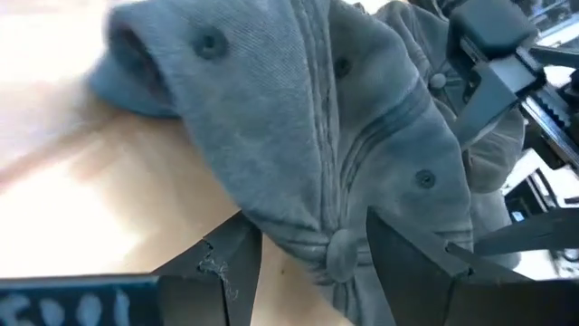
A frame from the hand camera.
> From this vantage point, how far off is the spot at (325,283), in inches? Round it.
It's about 5 in away.
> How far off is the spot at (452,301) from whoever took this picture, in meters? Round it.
Roughly 0.06 m from the viewpoint.
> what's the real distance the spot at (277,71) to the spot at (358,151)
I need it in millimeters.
~57 mm
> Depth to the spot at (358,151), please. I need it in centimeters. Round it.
13 cm from the camera.
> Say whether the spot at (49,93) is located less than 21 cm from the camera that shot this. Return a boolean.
True
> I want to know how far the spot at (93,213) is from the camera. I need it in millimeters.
It's 96 mm away.
